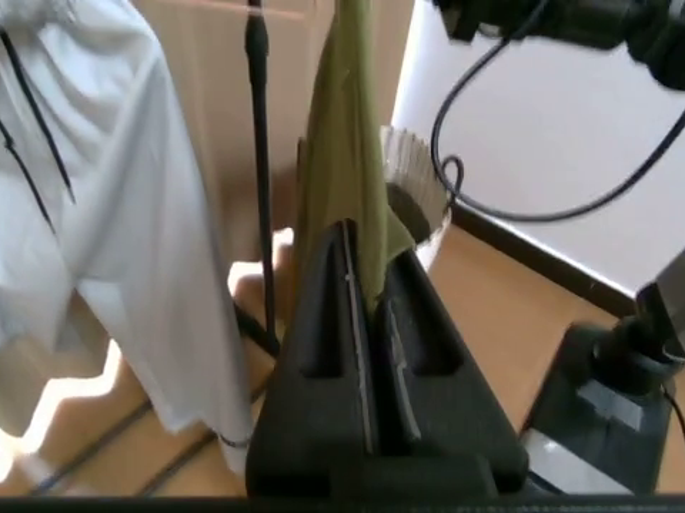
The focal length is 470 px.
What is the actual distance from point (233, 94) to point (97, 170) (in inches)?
22.93

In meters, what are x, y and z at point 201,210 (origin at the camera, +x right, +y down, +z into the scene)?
(-0.138, -0.046, 0.450)

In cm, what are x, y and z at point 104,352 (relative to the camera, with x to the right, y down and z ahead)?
(-56.9, 23.1, 108.5)

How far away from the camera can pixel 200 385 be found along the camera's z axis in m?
0.721

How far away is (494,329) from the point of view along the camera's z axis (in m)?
1.356

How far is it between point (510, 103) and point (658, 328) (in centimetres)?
97.1

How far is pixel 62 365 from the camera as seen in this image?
3.301 feet

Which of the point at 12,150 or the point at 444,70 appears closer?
the point at 12,150

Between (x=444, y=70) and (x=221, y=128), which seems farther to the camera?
(x=444, y=70)

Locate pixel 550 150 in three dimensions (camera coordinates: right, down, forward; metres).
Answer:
(0.589, -0.303, 1.345)

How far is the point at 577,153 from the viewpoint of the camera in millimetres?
1302

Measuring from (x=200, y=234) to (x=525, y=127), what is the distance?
3.818 feet

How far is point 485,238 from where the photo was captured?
160.6 cm

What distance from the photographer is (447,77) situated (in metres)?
1.408

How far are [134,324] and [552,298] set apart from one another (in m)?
1.245

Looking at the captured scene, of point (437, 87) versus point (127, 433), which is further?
point (437, 87)

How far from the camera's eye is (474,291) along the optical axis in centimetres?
144.5

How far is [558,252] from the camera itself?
1.473m

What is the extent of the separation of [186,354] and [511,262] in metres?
1.190

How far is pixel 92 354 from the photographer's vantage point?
1.053 meters

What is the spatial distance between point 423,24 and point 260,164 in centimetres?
85.4

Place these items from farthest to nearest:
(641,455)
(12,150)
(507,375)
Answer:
1. (507,375)
2. (641,455)
3. (12,150)

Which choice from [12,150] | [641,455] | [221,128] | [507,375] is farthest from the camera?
[507,375]
